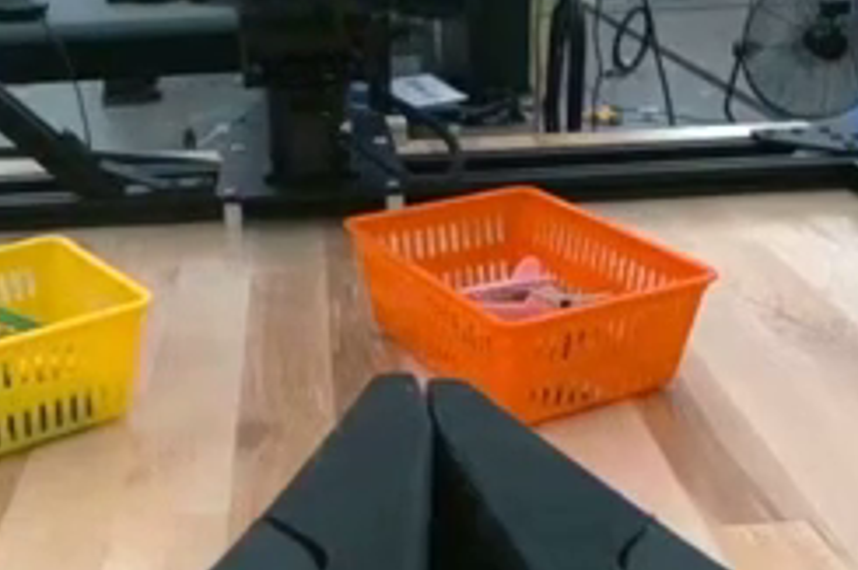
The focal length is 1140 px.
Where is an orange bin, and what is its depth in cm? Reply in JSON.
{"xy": [562, 361], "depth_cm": 47.8}
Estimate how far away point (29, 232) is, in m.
0.76
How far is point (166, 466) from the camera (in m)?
0.47
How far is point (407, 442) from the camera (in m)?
0.09
